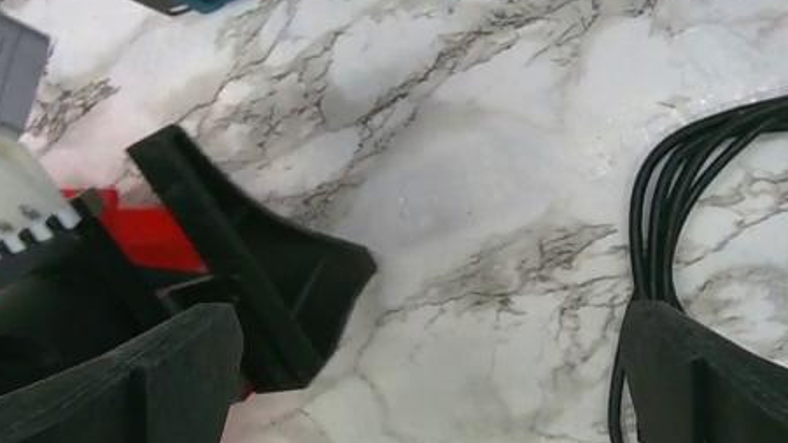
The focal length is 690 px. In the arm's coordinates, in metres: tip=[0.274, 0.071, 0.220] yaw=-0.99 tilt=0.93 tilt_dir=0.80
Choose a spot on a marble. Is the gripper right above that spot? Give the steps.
Marble: at (449, 98)
Spot straight below the gripper: (561, 278)
Offset right in the picture ≈ -0.056 m
Offset up in the picture ≈ 0.094 m
Picture right, in the arm's axes = (cos(yaw), sin(yaw)) = (cos(-0.99), sin(-0.99)) = (0.549, -0.836)
Picture up, in the arm's axes = (-sin(yaw), cos(yaw)) = (0.836, 0.549)
Move = offset right · picture right + offset up · picture up = -0.056 · (0.549, -0.836) + 0.094 · (0.836, 0.549) = (0.048, 0.098) m
Target = tip + move = (0.274, 0.071) + (0.048, 0.098) = (0.322, 0.169) m
Length of the move = √(0.048² + 0.098²) = 0.109 m
Lined up (within 0.02 m)? 0.109 ≥ 0.02, so no
